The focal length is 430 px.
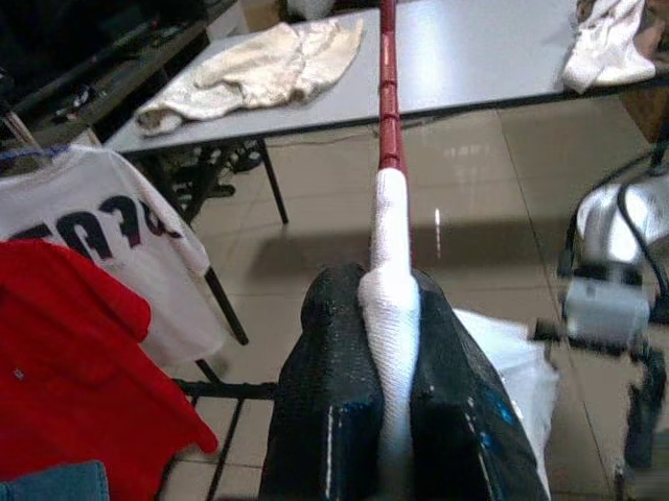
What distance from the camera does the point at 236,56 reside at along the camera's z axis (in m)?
0.920

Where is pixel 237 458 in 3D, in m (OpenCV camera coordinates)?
(-0.248, 0.508, 1.044)

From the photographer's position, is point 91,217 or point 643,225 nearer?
point 643,225

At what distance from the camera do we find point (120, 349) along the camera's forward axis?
0.682 m

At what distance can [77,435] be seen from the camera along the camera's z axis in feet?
2.317

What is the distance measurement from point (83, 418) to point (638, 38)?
3.503 ft

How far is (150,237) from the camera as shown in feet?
2.541

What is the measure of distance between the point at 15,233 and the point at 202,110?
383 millimetres

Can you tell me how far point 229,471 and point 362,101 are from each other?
2.965 feet

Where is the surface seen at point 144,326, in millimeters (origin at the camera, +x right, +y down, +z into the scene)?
(-315, 118, 687)

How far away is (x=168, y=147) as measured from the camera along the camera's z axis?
78.3 centimetres

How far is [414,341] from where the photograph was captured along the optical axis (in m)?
0.065

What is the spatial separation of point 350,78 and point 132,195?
46.0cm

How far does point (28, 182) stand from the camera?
0.622 m

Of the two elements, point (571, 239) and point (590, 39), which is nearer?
point (571, 239)

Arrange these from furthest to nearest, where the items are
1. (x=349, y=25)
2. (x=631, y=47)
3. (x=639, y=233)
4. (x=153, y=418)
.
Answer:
(x=349, y=25) > (x=153, y=418) > (x=631, y=47) > (x=639, y=233)

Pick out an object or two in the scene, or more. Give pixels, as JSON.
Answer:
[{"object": "grey desk", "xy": [469, 52]}]

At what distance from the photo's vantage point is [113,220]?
72.2 centimetres
